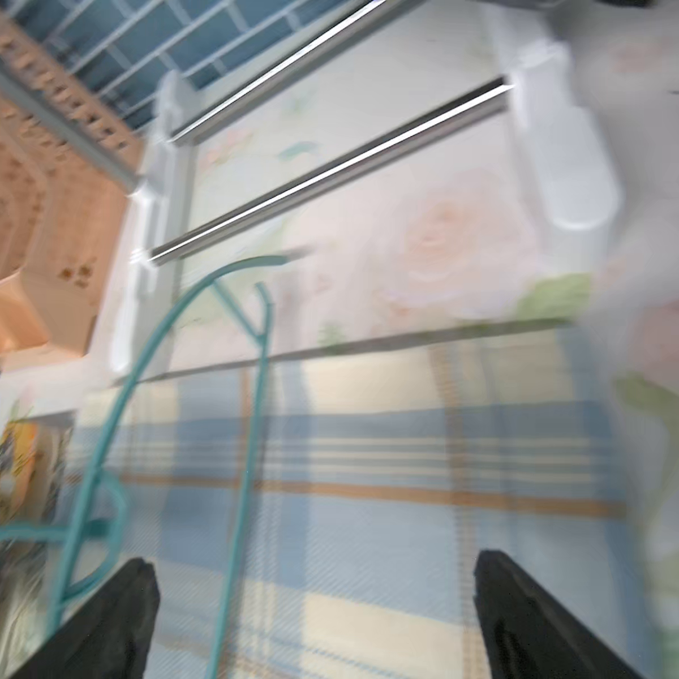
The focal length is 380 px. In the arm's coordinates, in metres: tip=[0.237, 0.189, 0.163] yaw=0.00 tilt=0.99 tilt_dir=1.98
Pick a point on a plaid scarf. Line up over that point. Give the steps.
Plaid scarf: pixel (374, 471)
Going straight down, the gripper lands at: (439, 551)
Gap right in the image ≈ -0.033 m
Gap up in the image ≈ 0.039 m
Image right, in the arm's axes = (cos(yaw), sin(yaw)) = (cos(0.00), sin(0.00)) = (1.000, 0.000)
Image up, in the arm's axes = (-sin(yaw), cos(yaw)) = (0.000, 1.000)
Move = gap right × image right + gap up × image up = -0.033 × (1.000, 0.000) + 0.039 × (0.000, 1.000) = (-0.033, 0.039) m
Target = tip + move = (0.237, 0.189) + (-0.033, 0.039) = (0.204, 0.228) m
Distance to move = √((-0.033)² + 0.039²) = 0.051 m
Already lined up (within 0.02 m)? 0.051 ≥ 0.02, so no
